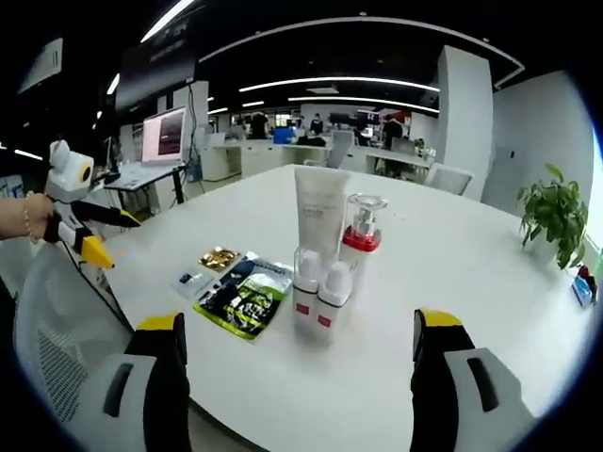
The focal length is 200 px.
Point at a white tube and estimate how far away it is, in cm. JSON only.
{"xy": [318, 185], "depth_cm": 20.6}
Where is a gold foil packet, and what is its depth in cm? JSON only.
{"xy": [219, 259], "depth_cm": 37.1}
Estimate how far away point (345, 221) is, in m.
0.212
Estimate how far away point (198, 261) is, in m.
0.362
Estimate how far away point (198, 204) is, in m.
0.642
